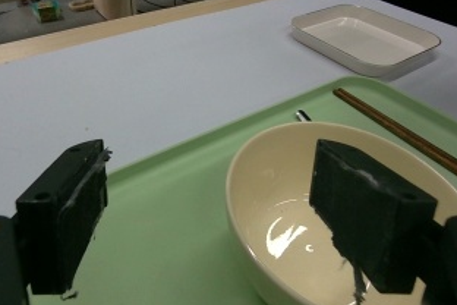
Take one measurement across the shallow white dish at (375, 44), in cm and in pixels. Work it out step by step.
True span ≈ 16.8 cm
Edges: (298, 16), (421, 62)
Span in the image = √((421 − 298)² + (62 − 16)²) = 131 px
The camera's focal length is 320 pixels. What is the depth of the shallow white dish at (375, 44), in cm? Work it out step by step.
Depth = focal length × true span ÷ span in the image = 320 × 16.8 ÷ 131 = 41.0 cm
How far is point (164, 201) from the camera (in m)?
0.23
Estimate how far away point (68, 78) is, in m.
0.35
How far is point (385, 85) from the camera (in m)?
0.33
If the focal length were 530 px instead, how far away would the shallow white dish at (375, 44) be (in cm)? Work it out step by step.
Depth = focal length × true span ÷ span in the image = 530 × 16.8 ÷ 131 = 68.0 cm
